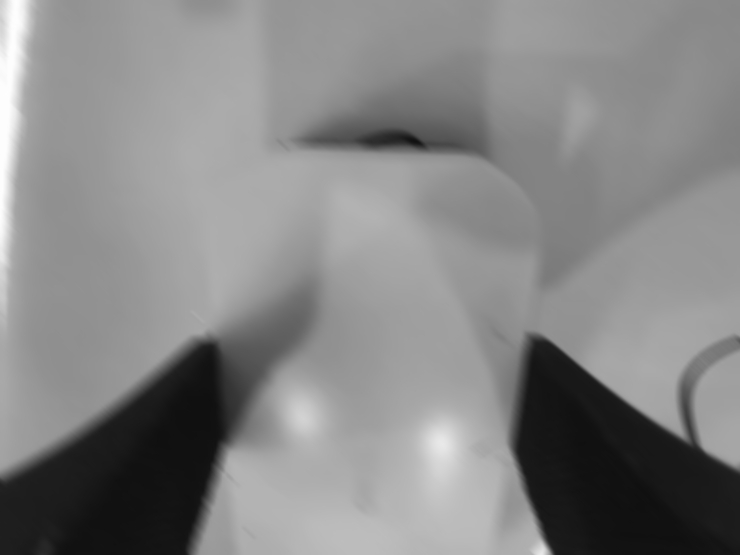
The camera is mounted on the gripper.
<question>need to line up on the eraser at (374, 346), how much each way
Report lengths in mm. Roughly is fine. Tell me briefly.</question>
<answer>Roughly 1 mm to the right and 13 mm up.</answer>
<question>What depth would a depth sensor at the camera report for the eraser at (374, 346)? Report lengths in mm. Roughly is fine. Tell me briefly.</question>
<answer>Depth: 108 mm.</answer>
